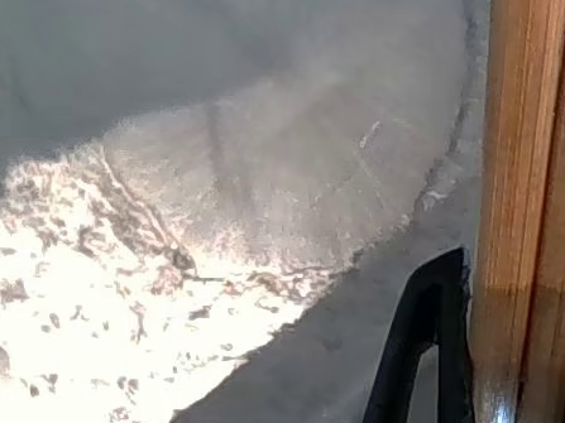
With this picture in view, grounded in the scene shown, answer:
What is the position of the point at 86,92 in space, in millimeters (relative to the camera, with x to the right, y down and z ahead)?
(-74, -45, 353)

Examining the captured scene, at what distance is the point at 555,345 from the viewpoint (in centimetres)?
9.7

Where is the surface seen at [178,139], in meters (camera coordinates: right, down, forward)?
(-0.040, -0.028, 0.360)

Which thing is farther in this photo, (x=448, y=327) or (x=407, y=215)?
(x=407, y=215)

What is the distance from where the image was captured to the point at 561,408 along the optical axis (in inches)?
3.96

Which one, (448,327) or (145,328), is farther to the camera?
(145,328)

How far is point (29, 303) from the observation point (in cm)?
34.8

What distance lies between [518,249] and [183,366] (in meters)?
0.282

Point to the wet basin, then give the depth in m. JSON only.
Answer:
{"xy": [120, 171], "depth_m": 0.355}

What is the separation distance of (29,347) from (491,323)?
28.2 cm

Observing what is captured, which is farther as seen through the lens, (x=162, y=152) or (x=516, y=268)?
(x=162, y=152)

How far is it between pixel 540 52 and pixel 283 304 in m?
0.296

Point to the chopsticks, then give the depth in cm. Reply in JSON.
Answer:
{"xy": [556, 107], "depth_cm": 8.3}

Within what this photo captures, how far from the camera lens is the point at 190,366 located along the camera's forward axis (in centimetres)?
35.9

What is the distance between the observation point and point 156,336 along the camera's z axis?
357 millimetres

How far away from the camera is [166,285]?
1.178ft

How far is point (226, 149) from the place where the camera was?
1.196 ft

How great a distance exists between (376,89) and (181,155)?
0.296 feet

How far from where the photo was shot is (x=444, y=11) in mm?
384
